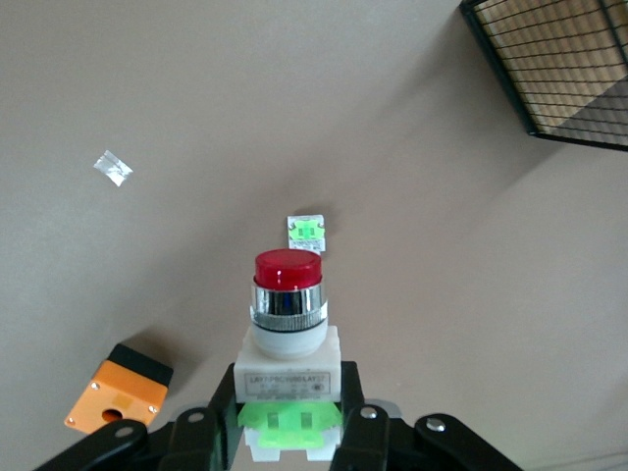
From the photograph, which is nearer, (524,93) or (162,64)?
(162,64)

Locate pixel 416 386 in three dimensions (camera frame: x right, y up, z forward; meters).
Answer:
(0.137, -0.202, 0.521)

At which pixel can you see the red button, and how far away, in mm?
(287,304), 130 mm

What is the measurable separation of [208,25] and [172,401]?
43.9 centimetres

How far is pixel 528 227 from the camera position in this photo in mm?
449

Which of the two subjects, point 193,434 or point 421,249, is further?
point 421,249

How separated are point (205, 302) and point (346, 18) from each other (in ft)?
1.09

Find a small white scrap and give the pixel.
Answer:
(113,169)

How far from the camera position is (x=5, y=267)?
0.40 meters

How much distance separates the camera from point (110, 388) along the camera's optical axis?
1.299ft

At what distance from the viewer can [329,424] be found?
140 millimetres

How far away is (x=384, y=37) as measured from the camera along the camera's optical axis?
0.36m

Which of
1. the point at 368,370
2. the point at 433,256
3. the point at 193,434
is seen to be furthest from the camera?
the point at 368,370

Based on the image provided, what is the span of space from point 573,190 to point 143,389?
538mm

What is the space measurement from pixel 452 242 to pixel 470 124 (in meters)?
0.13

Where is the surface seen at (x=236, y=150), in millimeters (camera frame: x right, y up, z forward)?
(-81, 90, 383)

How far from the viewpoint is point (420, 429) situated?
0.11 meters

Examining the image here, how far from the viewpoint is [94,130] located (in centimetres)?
36.2

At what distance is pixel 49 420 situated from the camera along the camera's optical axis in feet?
1.57
